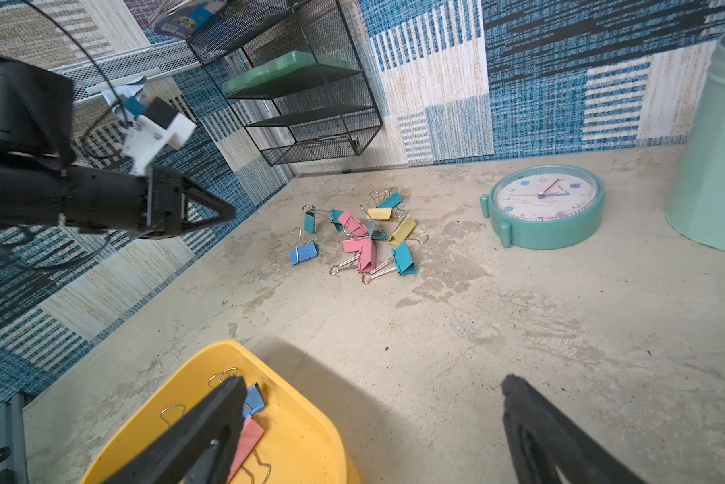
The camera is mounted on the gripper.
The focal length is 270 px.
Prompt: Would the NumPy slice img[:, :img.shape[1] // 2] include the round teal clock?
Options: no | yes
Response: no

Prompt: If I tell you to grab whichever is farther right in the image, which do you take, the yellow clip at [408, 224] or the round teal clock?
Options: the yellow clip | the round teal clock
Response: the round teal clock

